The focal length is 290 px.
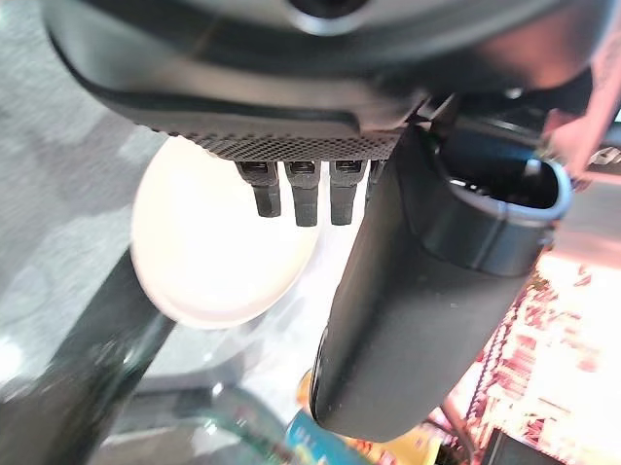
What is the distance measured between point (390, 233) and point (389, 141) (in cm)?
3.4

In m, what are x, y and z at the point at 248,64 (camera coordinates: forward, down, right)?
(0.054, -0.029, -0.011)

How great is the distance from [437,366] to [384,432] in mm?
38

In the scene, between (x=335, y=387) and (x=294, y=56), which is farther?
(x=335, y=387)

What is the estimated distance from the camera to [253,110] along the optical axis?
0.214 feet

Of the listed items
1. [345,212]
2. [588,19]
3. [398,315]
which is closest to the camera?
[588,19]

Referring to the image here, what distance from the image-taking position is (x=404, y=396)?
7.6 cm

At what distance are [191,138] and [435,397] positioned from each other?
94 mm

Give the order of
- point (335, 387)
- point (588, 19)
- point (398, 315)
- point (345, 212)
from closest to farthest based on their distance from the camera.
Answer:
point (588, 19)
point (398, 315)
point (335, 387)
point (345, 212)

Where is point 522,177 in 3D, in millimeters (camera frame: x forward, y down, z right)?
(57, -11, 42)

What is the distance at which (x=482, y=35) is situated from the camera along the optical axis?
0.045 metres

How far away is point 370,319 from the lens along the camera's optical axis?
6.6 cm

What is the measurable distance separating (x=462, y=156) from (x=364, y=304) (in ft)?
0.123

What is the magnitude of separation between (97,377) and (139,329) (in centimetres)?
4.6

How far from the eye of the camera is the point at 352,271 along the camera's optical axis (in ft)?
0.241

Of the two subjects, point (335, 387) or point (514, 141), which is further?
point (335, 387)

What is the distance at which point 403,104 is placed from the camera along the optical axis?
0.062 meters

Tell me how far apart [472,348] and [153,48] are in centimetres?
8.6

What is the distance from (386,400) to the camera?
7.9cm

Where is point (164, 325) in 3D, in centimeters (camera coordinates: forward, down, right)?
(28.2, 8.8, -13.7)

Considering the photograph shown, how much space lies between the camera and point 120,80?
5.7 centimetres

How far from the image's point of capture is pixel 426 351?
6.6 centimetres

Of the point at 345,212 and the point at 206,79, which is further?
the point at 345,212
